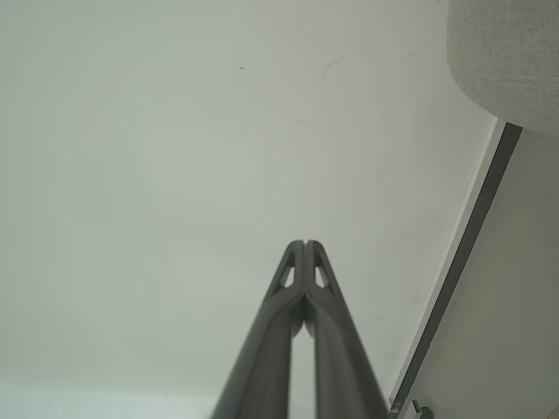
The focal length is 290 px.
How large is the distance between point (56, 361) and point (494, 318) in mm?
1251

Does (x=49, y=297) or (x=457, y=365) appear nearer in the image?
(x=457, y=365)

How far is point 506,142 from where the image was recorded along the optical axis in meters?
0.591

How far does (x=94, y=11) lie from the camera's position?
0.538m

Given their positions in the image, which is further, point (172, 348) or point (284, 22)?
point (172, 348)

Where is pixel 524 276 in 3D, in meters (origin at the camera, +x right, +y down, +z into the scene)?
(0.504, 0.136, 0.538)

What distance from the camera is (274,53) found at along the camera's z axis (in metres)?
0.552

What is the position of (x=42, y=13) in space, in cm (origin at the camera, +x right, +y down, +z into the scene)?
(-41.0, -33.9, 54.1)

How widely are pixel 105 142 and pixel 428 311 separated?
0.913 metres

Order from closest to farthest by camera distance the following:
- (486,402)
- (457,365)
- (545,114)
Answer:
(545,114), (486,402), (457,365)

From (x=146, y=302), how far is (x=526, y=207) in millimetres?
950

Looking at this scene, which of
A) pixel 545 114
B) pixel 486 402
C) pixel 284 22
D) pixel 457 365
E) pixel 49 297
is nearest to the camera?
pixel 545 114

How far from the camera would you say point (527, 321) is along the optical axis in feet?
1.694

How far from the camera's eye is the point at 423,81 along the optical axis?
1.833 feet

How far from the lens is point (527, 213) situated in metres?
0.550

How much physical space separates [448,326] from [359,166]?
55.4 cm

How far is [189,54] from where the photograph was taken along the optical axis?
0.561 meters

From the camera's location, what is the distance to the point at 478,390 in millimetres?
624

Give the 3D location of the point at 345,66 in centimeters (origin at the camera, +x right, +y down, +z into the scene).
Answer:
(12.4, -26.9, 55.5)

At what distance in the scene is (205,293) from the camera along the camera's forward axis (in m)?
0.798

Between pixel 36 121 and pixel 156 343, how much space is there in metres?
0.640

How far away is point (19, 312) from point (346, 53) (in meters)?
1.055

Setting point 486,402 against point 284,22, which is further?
point 486,402
